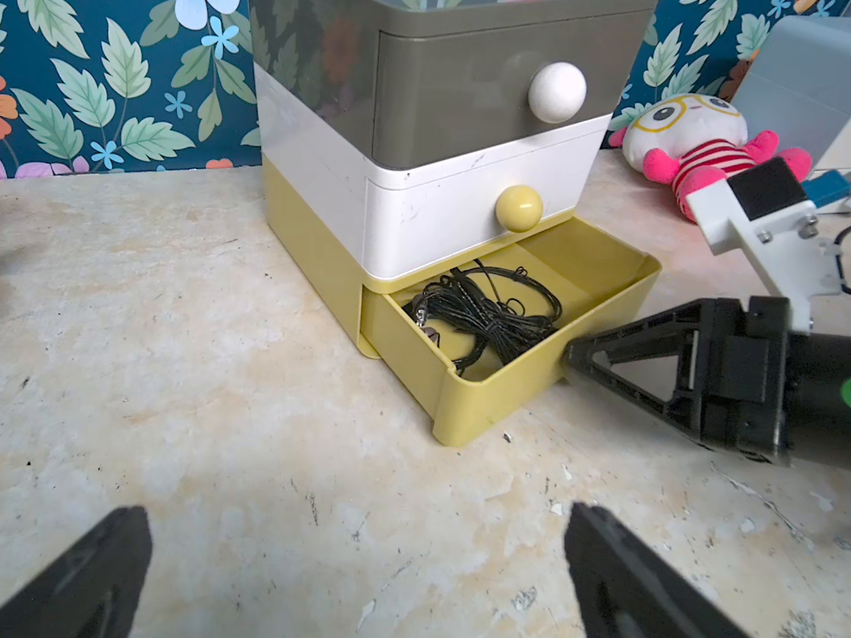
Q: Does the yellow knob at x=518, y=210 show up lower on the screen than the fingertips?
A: No.
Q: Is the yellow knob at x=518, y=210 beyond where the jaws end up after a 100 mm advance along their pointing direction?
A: yes
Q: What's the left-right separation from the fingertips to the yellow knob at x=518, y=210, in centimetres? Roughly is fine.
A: My estimate is 9 cm right.
